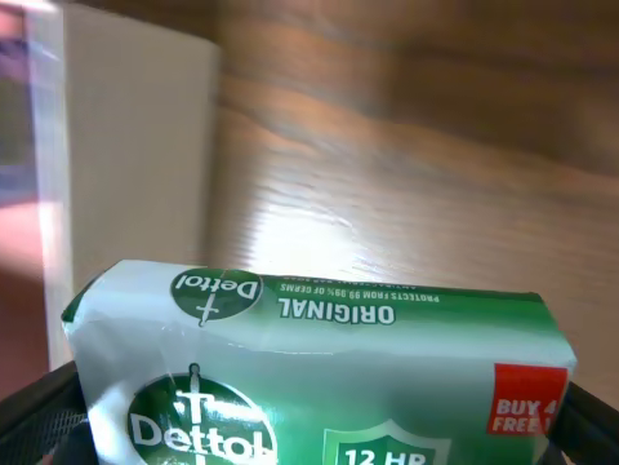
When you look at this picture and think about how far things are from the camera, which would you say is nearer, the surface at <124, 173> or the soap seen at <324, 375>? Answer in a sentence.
The soap seen at <324, 375> is in front.
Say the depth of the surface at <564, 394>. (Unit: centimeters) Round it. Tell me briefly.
6 cm from the camera.
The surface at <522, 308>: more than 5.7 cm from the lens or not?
Yes.
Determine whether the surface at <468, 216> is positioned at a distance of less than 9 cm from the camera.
No.
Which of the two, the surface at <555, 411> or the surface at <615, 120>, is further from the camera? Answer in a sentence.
The surface at <615, 120> is the more distant one.
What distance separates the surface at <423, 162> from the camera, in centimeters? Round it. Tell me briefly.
Around 18 cm.
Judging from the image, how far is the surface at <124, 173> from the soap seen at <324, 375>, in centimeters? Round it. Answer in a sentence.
I'd say 11 cm.
